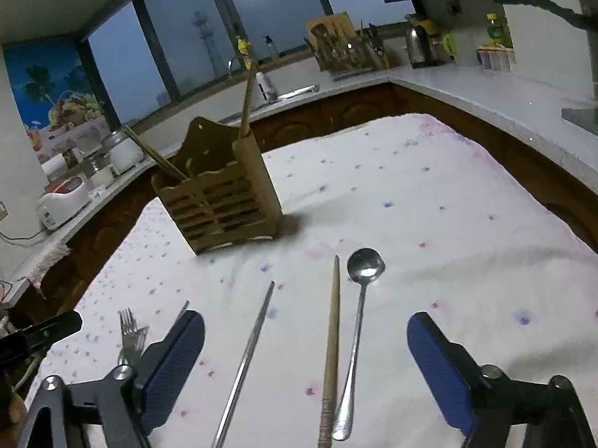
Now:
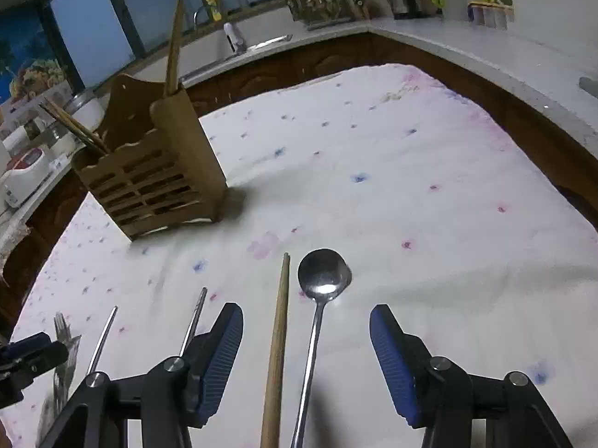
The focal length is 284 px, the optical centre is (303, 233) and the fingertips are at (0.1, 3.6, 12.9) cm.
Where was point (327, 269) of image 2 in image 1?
[368, 259]
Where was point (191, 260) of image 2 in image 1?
[258, 264]
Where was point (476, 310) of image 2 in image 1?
[473, 282]
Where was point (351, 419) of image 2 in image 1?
[388, 353]
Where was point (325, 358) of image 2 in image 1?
[369, 317]
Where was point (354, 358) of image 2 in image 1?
[390, 316]
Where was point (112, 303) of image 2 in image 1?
[183, 299]
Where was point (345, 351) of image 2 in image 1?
[384, 312]
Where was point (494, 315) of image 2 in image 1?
[487, 284]
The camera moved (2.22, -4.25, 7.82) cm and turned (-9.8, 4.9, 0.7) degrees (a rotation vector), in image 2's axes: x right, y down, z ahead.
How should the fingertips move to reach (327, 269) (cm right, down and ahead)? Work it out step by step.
Same point in image 1: (368, 259)
Lens distortion: small
With the camera's turn undone = (368, 259) rotated by (9.8, -4.9, -0.7) degrees = (343, 210)
Disparity in y = 210 - 269 = -59 px
Pixels from centre = 210 - 233 = -23 px
Depth = (focal length * move down - pixels from centre * move ahead) / disparity = (284 * (-4.25) - (-23) * 7.82) / (-59) = (-1207 - (-179.86)) / (-59) = -1027.14 / (-59) = 17.4 cm
Right of the camera = (x - centre x) * depth / focal length = (327 - 303) * 17.4 / 284 = 1.5 cm
Down from the camera = (y - centre y) * depth / focal length = (269 - 233) * 17.4 / 284 = 2.2 cm
From the fingertips = (right, down, depth) - fingertips = (1.5, 2.2, 17.4) - (0.1, 3.6, 12.9) = (1.4, -1.4, 4.5) cm
Would the fingertips close on that exact spot? no
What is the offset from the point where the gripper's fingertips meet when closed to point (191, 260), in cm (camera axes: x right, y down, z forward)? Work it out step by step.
Same point in image 1: (258, 264)
Lens distortion: small
With the camera's turn undone = (258, 264) rotated by (9.8, -4.9, -0.7) degrees = (233, 216)
Disparity in y = 216 - 260 = -44 px
Pixels from centre = 216 - 233 = -17 px
Depth = (focal length * move down - pixels from centre * move ahead) / disparity = (284 * (-4.25) - (-17) * 7.82) / (-44) = (-1207 - (-132.94)) / (-44) = -1074.06 / (-44) = 24.4 cm
Right of the camera ~ -10.3 cm
Down from the camera ~ 2.5 cm
From the fingertips = (right, down, depth) - fingertips = (-10.3, 2.5, 24.4) - (0.1, 3.6, 12.9) = (-10.4, -1.1, 11.5) cm
Would the fingertips close on that exact spot? no
